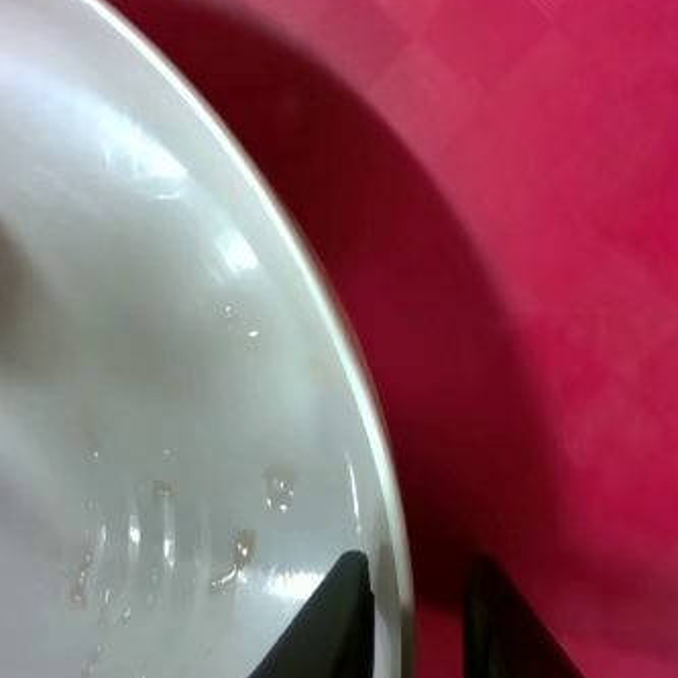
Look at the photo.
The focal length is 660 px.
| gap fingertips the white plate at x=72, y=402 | 64 millimetres |
